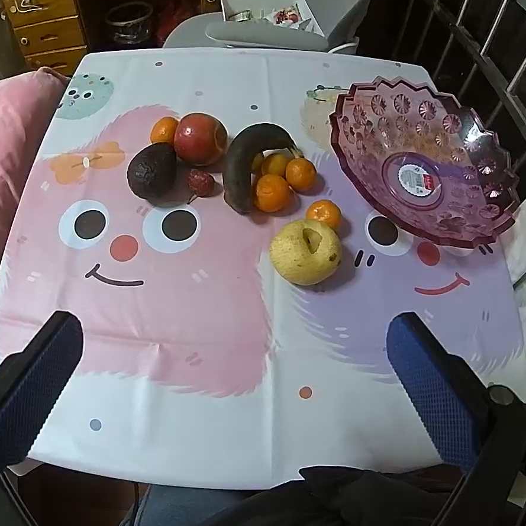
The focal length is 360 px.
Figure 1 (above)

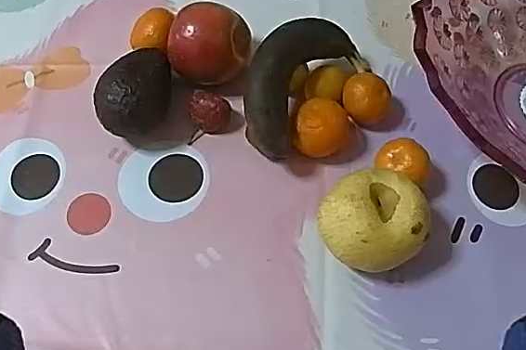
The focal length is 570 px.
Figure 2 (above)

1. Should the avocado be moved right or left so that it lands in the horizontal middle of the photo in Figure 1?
right
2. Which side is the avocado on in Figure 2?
left
